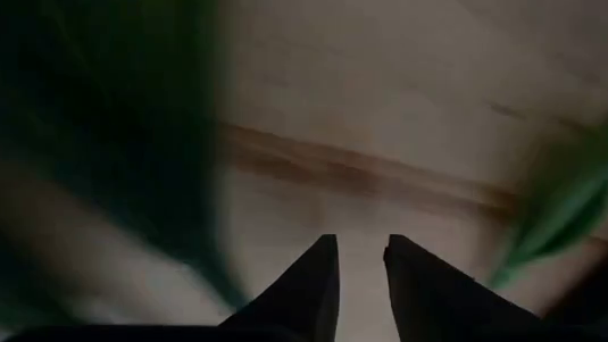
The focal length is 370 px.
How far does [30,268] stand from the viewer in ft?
0.32

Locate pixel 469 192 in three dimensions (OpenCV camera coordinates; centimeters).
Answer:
(5.4, 0.7, 11.7)

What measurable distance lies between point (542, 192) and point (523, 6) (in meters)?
0.07

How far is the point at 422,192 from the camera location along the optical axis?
0.370 ft

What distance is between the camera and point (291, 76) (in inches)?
3.33

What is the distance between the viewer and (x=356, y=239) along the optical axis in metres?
0.12

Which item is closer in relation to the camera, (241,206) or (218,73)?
(218,73)

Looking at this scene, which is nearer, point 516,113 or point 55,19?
point 55,19

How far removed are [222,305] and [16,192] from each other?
66mm

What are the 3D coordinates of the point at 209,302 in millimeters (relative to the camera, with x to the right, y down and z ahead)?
(-31, 44, 123)

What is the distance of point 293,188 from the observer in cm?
10.3

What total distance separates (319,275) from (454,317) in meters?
0.03

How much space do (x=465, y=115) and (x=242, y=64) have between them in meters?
0.06

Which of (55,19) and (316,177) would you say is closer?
(55,19)

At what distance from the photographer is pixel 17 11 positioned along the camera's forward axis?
0.07 m

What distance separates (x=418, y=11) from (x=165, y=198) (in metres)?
0.07

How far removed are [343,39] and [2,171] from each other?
0.08 meters

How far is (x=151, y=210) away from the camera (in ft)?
0.31

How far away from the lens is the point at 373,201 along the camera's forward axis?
0.11 m

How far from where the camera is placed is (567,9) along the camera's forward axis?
0.09 metres

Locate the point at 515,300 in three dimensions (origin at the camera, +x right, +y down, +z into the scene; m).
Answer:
(0.099, 0.061, 0.164)
